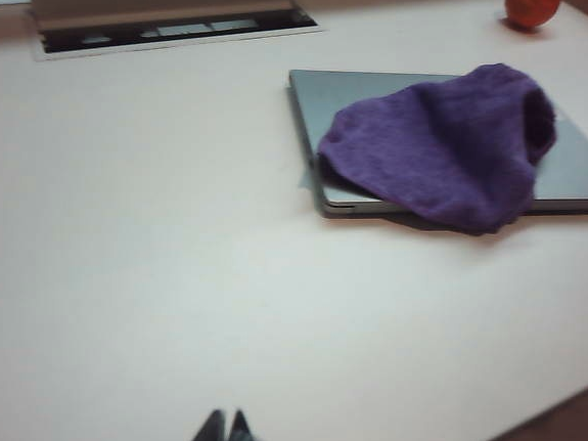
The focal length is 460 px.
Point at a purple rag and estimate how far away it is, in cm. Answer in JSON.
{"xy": [450, 149], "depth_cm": 46.2}
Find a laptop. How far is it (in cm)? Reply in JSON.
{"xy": [320, 92], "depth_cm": 53.6}
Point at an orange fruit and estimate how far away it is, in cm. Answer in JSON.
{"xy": [529, 11], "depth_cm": 73.6}
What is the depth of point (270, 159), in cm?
47.9
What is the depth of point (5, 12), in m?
0.62
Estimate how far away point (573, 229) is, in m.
0.46
